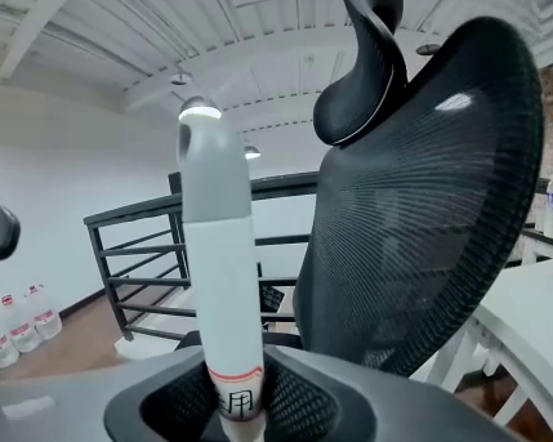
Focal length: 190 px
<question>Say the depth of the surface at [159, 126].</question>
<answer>3.20m</answer>
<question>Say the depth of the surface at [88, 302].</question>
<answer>1.56m</answer>
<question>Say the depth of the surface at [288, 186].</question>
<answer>0.71m</answer>
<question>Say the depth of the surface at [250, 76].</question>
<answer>3.07m</answer>
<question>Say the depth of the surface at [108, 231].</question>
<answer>2.05m</answer>
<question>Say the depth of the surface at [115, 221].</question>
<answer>0.82m</answer>
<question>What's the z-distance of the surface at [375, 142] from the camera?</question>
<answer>0.25m</answer>
